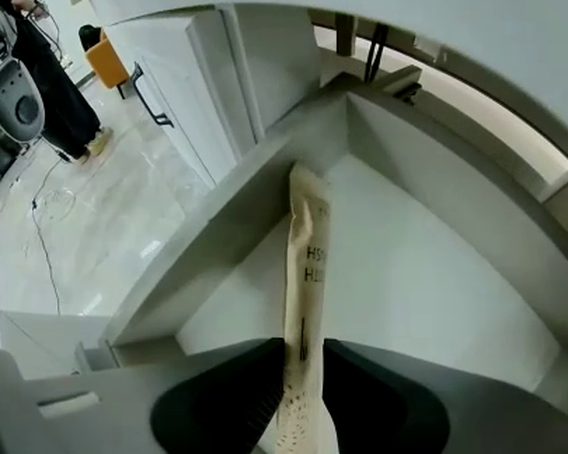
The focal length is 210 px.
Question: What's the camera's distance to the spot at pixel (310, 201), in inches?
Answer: 4.1 inches

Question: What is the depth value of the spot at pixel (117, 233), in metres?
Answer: 0.792 metres

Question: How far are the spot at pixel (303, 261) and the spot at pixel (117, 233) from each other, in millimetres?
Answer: 1001 millimetres

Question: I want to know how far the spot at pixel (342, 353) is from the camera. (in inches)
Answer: 3.0 inches

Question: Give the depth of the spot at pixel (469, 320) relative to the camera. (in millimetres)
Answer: 99 millimetres

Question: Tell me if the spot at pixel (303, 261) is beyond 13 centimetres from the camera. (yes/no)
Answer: no

